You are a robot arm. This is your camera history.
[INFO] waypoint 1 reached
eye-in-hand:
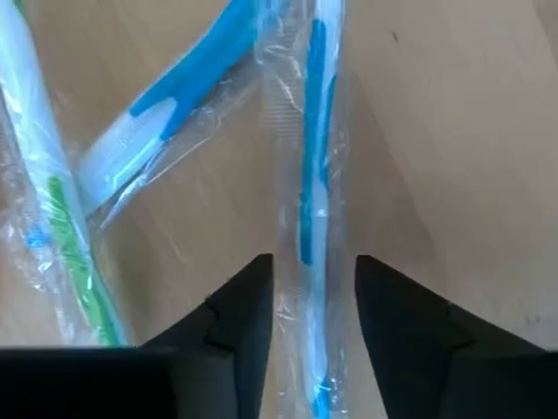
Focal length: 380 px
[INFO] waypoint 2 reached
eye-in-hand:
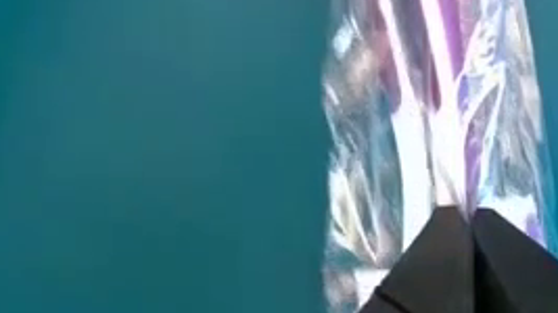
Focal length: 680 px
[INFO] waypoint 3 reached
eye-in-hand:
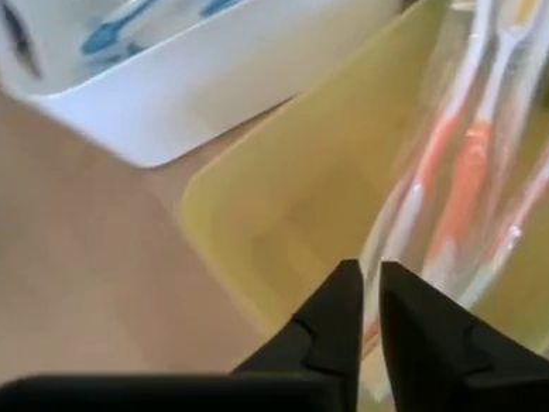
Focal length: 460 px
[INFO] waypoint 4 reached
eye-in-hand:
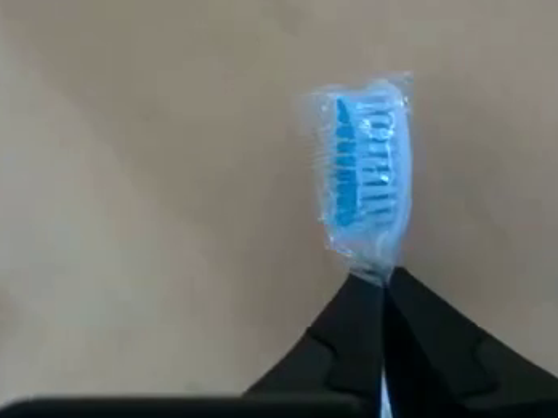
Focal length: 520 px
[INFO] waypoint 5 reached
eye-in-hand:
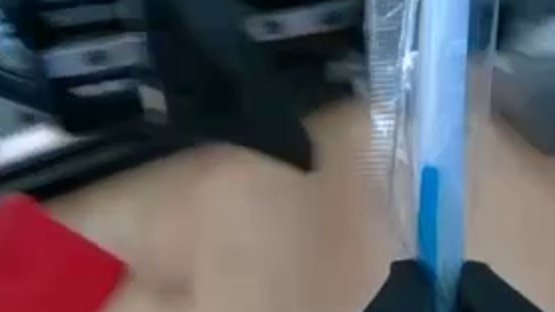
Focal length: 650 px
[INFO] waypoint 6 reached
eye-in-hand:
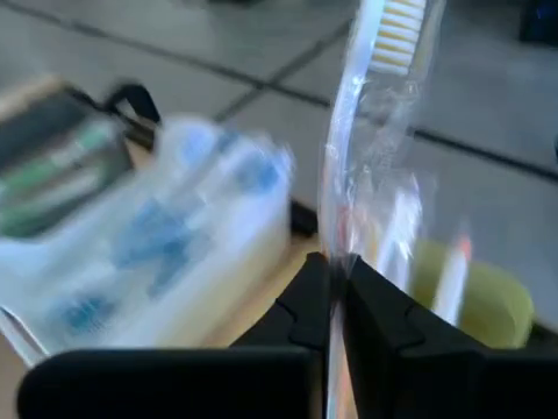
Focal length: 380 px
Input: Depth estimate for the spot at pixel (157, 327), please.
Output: approximately 22.7 cm
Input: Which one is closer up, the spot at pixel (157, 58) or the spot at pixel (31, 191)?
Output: the spot at pixel (31, 191)
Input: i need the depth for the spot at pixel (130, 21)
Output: approximately 313.0 cm
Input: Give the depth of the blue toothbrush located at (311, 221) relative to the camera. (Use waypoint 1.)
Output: approximately 10.7 cm
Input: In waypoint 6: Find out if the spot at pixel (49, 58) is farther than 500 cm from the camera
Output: no
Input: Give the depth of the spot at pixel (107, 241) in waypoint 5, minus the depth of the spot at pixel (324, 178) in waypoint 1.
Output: 42.0 cm
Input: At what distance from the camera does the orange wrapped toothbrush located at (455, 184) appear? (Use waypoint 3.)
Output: approximately 17.5 cm
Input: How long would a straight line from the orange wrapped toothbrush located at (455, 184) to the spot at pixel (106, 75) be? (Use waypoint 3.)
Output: approximately 14.4 cm
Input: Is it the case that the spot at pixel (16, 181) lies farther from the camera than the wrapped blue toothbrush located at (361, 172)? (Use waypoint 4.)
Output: yes
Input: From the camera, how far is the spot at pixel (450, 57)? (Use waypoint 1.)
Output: approximately 9.8 cm
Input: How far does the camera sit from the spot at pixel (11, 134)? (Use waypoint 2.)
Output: approximately 15.9 cm
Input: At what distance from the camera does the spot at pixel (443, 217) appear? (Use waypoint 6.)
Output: approximately 137.0 cm
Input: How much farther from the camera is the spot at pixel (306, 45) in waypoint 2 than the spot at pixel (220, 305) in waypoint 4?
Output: 3.4 cm
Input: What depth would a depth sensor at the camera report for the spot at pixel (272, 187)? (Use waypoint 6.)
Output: approximately 25.5 cm
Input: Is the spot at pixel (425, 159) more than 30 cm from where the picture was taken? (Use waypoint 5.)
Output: no
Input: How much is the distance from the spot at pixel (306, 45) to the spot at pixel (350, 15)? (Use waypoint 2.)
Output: approximately 1.3 cm
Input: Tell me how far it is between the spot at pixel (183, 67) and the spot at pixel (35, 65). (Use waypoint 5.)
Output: approximately 4.7 cm
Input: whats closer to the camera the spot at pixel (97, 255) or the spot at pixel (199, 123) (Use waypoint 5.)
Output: the spot at pixel (199, 123)
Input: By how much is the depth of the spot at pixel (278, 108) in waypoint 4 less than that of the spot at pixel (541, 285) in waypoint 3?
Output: 8.3 cm
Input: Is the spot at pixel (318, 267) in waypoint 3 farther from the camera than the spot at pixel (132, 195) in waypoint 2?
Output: yes
